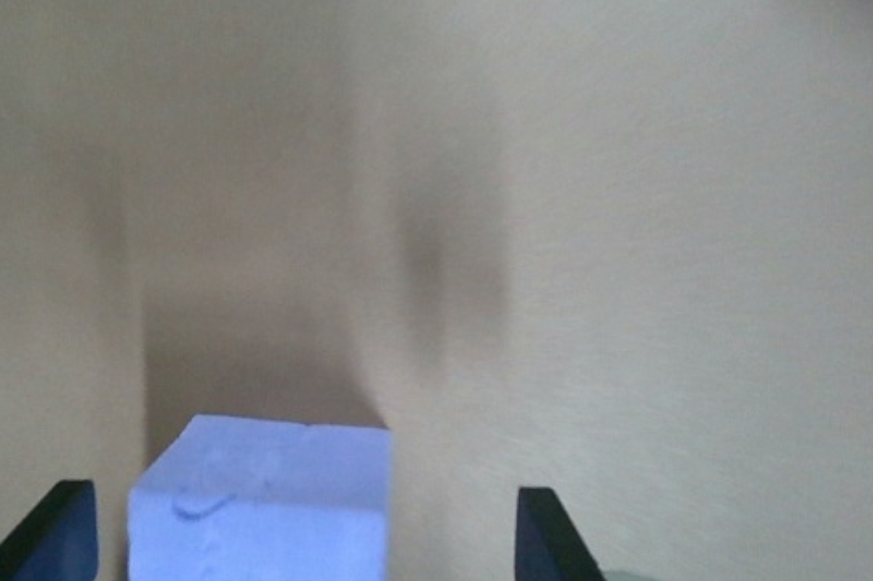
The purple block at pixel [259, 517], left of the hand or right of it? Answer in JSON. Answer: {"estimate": "left"}
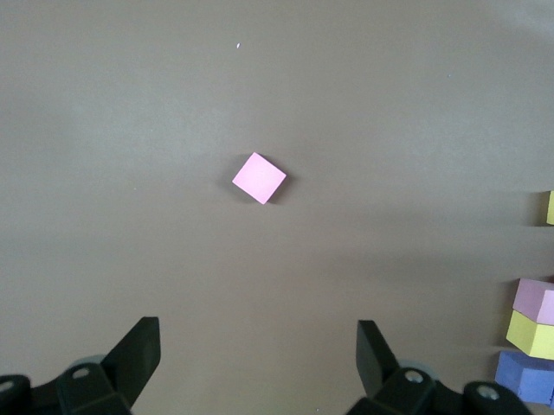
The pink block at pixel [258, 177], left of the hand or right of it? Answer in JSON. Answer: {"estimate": "left"}
